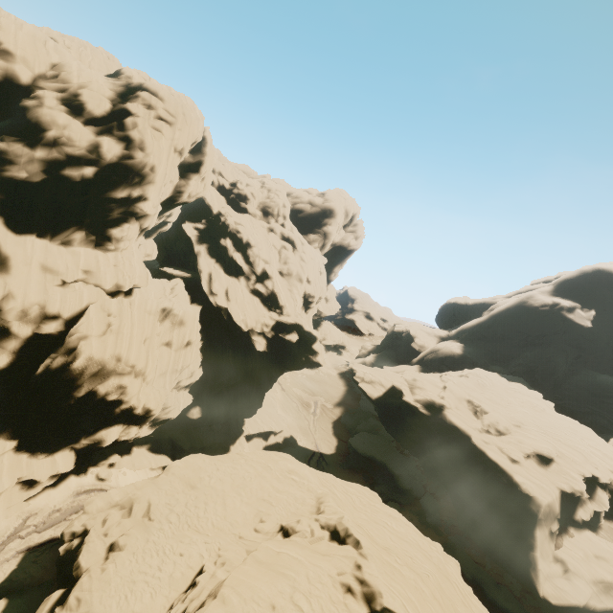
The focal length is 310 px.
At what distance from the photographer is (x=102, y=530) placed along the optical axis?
19.3m

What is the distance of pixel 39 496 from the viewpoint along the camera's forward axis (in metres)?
25.3

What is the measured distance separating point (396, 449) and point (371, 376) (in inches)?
569

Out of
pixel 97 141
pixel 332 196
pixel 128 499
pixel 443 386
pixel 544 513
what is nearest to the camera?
pixel 128 499

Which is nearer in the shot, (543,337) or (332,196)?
(543,337)

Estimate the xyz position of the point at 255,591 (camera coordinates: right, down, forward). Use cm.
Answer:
(-212, 1180, 1269)

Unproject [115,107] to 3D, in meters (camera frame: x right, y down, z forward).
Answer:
(-17.23, -17.92, 27.64)

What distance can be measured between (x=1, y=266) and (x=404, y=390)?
47616 mm

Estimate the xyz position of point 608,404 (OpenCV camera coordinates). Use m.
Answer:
(52.25, 16.98, 53.00)

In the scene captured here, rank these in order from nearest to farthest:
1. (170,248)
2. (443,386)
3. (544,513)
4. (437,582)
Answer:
(437,582), (544,513), (443,386), (170,248)

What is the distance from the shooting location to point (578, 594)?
2814 centimetres

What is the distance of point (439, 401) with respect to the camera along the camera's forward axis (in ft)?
145

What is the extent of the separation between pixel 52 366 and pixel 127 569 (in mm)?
15275

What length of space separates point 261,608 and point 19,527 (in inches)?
889

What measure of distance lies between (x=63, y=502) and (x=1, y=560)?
5.69 metres

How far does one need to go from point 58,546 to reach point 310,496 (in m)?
18.5

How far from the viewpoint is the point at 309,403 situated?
230 ft

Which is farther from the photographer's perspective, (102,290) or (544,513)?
(544,513)

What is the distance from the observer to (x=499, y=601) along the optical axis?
2909cm

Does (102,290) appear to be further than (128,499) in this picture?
Yes

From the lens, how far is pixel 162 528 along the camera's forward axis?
18.8 m

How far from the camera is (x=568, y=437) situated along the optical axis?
4050cm

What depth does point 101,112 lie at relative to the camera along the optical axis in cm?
2641
